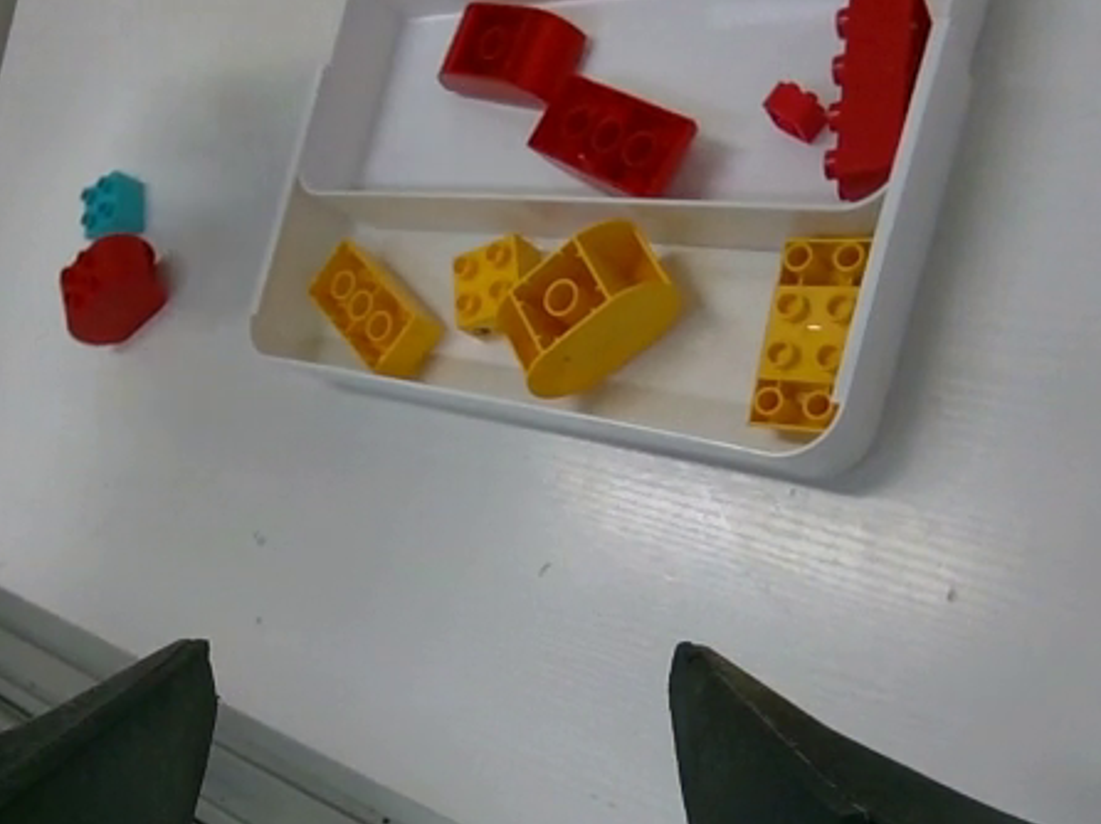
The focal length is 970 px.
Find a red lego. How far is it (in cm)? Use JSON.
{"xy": [512, 53], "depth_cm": 38.9}
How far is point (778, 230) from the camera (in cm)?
31.7
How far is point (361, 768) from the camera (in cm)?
42.3
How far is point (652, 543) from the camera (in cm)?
35.3
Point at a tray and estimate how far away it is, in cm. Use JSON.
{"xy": [418, 171], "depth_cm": 43.8}
